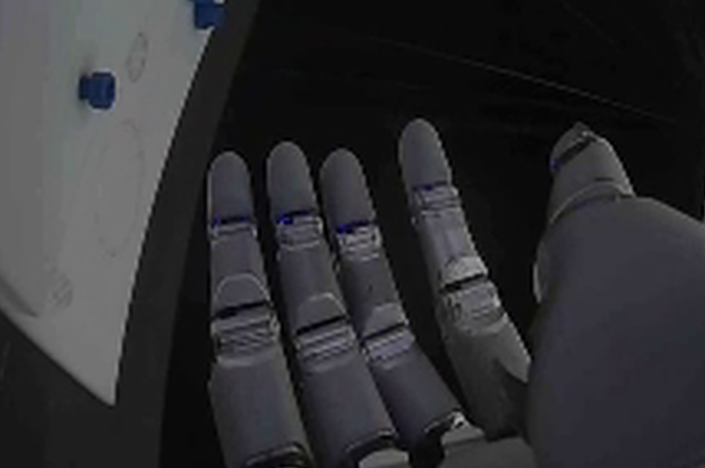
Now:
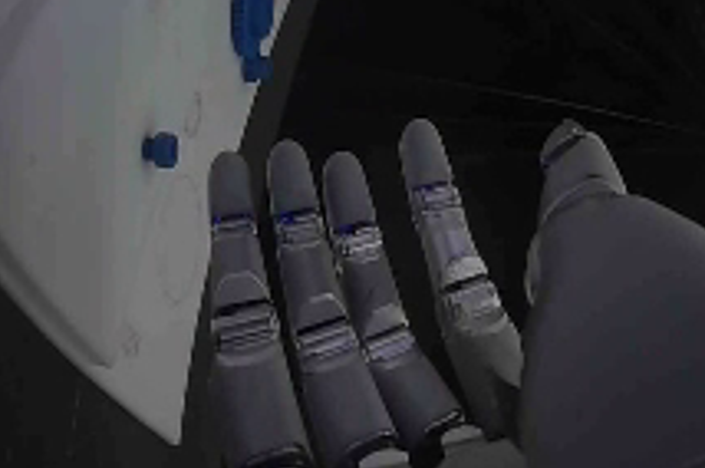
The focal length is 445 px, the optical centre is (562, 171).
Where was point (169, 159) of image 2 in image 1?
[105, 100]
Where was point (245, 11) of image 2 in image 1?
out of view
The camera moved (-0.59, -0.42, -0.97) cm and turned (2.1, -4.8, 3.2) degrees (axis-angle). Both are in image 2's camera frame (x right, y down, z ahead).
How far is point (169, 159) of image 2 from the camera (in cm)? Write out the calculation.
Match in image 1: (105, 100)
Lens distortion: too large to triangulate
Depth by eye ≈ 14.9 cm
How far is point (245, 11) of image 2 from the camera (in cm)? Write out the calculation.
Match in image 1: out of view, so can't triangulate
Depth by eye ≈ 24.0 cm
